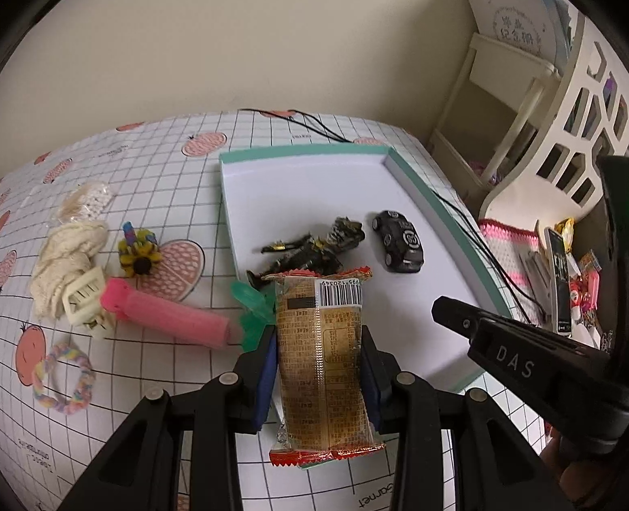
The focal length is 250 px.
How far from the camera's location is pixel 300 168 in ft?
0.954

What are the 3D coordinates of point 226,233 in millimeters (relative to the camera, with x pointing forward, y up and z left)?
(221, 21, 82)

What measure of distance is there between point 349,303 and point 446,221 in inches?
8.23

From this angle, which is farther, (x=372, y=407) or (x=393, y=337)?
(x=393, y=337)

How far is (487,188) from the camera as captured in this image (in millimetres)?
358

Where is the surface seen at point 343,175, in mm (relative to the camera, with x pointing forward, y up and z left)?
(296, 99, -36)

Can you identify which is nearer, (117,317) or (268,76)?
(117,317)

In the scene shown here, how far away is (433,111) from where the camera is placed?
454 mm

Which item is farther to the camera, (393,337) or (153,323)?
(393,337)

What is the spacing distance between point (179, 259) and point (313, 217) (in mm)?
134

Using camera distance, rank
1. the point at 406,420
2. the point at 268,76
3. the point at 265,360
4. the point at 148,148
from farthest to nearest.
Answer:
the point at 268,76 → the point at 148,148 → the point at 265,360 → the point at 406,420

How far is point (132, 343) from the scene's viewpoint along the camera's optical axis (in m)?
0.146

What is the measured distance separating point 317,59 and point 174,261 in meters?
0.423

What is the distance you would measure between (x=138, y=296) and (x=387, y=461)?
0.216m

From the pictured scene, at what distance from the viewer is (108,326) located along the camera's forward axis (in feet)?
0.475

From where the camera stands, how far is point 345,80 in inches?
15.64

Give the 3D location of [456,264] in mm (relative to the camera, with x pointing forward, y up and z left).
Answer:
(246, -8, -158)

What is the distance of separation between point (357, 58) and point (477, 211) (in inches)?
14.52

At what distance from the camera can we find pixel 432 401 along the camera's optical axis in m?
0.061

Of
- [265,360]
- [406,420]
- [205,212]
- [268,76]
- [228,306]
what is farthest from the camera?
[268,76]

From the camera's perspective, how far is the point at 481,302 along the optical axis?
21.9cm

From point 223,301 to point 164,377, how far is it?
2.99 inches

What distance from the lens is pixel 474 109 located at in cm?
42.1
